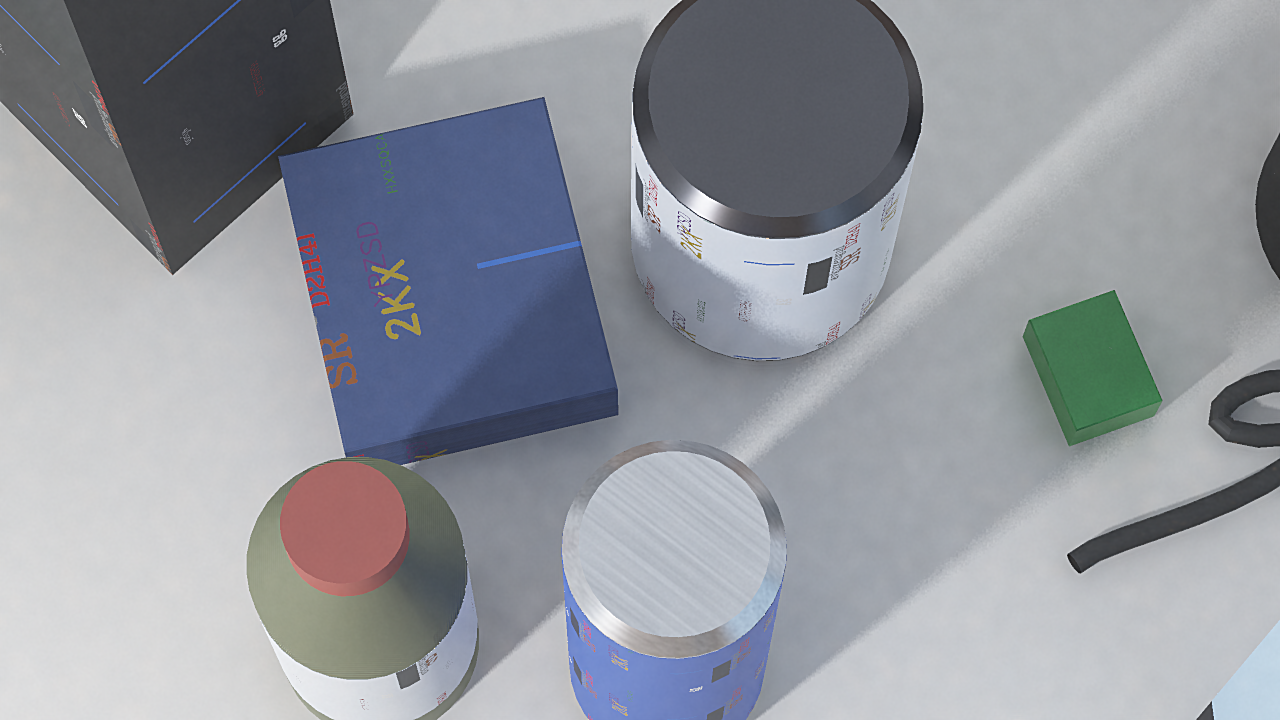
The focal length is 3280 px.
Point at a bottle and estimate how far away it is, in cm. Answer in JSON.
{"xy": [365, 591], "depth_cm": 78.4}
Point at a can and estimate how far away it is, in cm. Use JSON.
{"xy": [770, 169], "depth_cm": 82.2}
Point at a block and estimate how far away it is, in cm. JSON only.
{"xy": [1092, 368], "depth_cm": 90.6}
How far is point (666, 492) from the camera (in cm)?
77.2
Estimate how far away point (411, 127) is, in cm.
91.6
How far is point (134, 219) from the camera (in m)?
0.908
